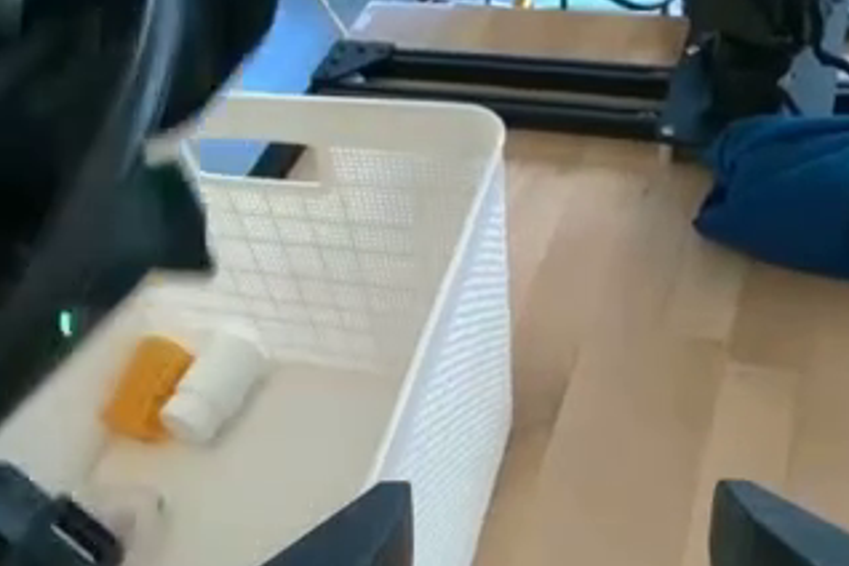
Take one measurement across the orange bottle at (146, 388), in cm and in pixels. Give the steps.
Physical span ≈ 7.1 cm
Opposite edges: (129, 439), (164, 338)
Span in the image = √((164 − 129)² + (439 − 338)²) = 107 px
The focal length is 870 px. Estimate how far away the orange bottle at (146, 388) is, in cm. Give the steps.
Depth = focal length × physical span / span in the image = 870 × 7.1 / 107 = 57.7 cm
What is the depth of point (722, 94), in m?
0.655
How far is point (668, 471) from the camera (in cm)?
51.3
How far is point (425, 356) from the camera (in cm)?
32.8
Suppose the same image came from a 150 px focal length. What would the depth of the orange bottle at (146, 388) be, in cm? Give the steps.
Depth = focal length × physical span / span in the image = 150 × 7.1 / 107 = 10.0 cm
